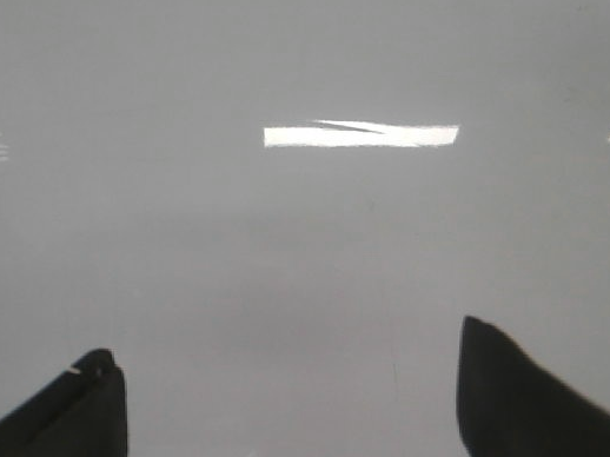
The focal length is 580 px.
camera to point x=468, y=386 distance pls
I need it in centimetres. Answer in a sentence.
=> It's about 11 cm away.
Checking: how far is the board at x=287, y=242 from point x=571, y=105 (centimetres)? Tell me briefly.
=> Looks like 21 cm.
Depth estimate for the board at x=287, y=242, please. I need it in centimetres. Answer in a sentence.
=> The board at x=287, y=242 sits about 40 cm away.
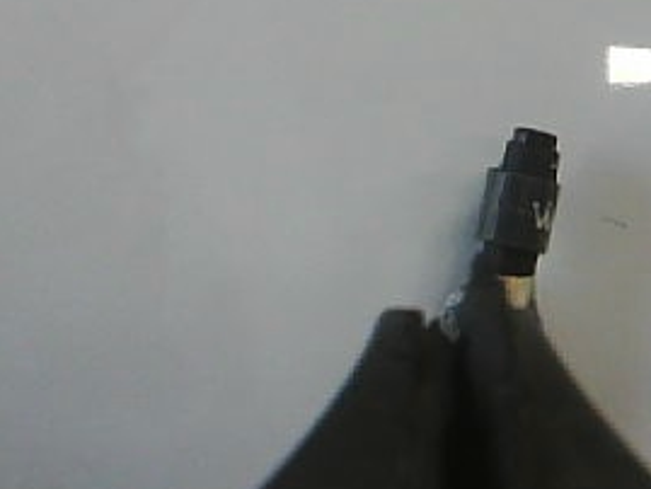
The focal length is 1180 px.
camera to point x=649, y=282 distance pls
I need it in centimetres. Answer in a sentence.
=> It's about 35 cm away.
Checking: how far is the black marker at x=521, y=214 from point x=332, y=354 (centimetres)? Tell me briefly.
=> Looks like 7 cm.
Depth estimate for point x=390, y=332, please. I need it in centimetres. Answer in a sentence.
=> Point x=390, y=332 sits about 12 cm away.
